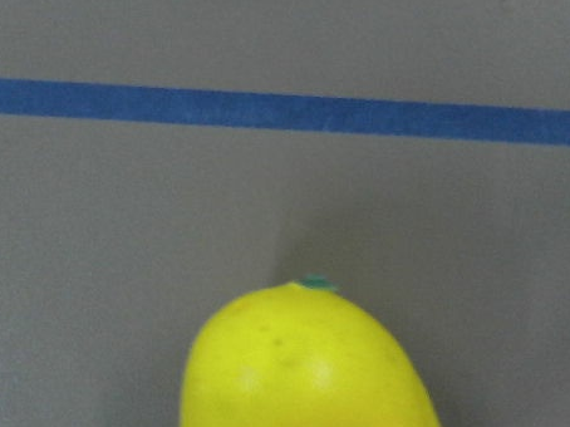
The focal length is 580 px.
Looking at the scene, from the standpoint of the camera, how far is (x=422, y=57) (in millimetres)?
157

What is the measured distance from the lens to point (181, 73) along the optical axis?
15.7 cm

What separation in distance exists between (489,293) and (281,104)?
3.09 inches

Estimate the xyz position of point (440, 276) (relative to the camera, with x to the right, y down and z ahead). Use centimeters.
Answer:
(4.3, 1.8, 16.6)

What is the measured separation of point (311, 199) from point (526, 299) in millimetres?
67

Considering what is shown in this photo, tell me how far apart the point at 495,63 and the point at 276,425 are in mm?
108

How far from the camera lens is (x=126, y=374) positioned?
170 mm

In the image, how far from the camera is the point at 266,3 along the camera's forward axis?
155 millimetres

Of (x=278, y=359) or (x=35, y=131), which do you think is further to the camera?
(x=35, y=131)

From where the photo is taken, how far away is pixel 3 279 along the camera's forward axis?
166 millimetres

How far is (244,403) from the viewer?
13.1 cm

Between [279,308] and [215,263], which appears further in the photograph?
[215,263]

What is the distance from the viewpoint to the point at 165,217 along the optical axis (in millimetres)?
163

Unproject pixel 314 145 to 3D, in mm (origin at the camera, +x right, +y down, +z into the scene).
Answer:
(8, -19, 160)

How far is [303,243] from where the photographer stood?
0.539 ft

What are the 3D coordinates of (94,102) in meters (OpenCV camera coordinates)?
(-0.052, -0.031, 0.158)

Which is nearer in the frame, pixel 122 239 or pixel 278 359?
pixel 278 359

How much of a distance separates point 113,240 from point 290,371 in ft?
0.215

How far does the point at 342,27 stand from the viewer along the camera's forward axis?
156 millimetres

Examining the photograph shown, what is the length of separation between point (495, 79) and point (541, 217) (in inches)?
1.59

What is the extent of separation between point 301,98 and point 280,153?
0.016 m
